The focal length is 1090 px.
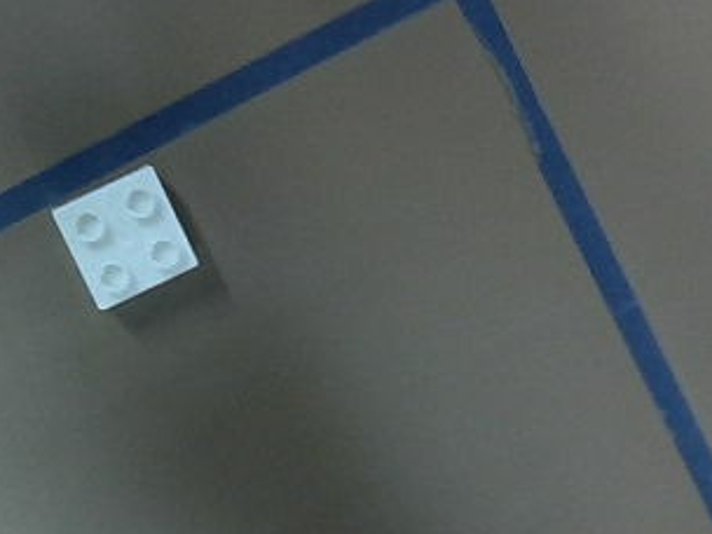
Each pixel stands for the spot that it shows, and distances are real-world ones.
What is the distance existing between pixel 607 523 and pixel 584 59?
14.9 cm

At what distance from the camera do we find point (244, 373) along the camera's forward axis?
1.101ft

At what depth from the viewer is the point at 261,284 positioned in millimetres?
334

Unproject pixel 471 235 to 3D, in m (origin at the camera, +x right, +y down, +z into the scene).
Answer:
(0.036, -0.010, 0.348)

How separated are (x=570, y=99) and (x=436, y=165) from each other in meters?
0.047

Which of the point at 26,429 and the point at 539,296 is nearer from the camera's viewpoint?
the point at 26,429

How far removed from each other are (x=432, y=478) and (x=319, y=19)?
0.148 meters

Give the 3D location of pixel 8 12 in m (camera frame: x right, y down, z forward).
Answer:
(-0.102, -0.075, 0.310)

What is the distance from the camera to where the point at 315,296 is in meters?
0.338

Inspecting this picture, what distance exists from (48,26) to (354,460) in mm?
163

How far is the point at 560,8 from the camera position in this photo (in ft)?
1.142

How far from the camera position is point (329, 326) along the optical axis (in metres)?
0.340

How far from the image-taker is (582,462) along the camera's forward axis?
0.363 m

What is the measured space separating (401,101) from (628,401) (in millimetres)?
122

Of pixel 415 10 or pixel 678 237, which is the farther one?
pixel 678 237

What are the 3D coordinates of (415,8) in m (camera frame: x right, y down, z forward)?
(0.018, -0.079, 0.338)

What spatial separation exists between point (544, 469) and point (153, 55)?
18.1cm

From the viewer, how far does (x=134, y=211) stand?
0.303 metres

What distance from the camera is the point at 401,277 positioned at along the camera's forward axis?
0.344 metres

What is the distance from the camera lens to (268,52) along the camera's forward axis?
1.079 feet
